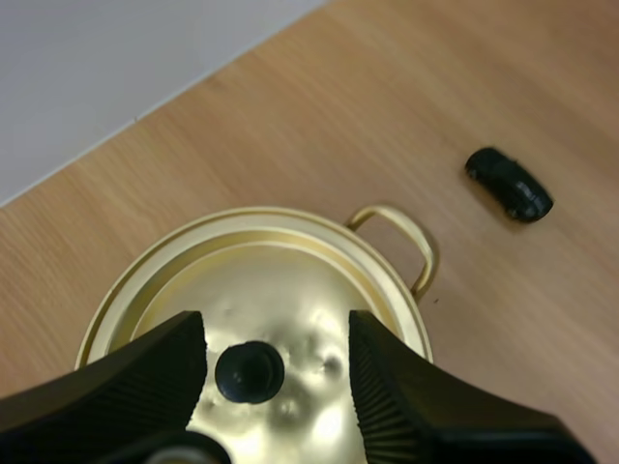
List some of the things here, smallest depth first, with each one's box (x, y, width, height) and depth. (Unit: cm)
- gold metal pot lid: [77, 206, 360, 258], 19.7 cm
- black toy car: [465, 147, 88, 75], 26.7 cm

